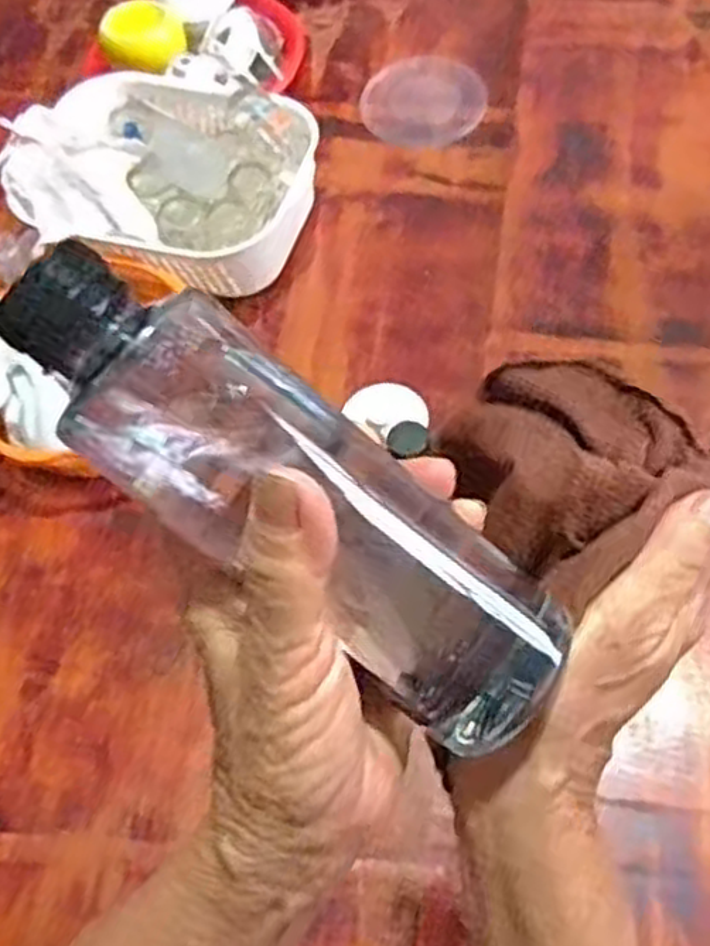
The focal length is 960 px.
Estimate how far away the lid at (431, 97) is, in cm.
113.4
